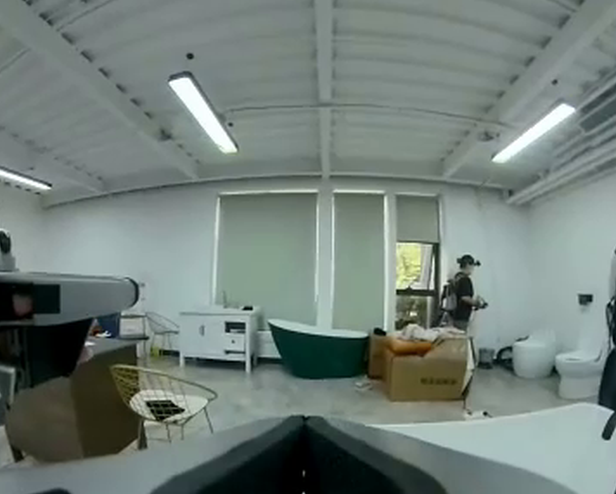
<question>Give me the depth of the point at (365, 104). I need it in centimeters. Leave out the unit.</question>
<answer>220</answer>
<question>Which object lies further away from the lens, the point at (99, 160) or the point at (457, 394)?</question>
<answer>point at (99, 160)</answer>
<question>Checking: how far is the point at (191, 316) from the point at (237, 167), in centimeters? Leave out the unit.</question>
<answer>216</answer>
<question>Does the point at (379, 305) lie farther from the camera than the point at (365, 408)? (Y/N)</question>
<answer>Y</answer>
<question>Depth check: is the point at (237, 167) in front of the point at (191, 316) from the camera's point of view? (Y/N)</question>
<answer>N</answer>
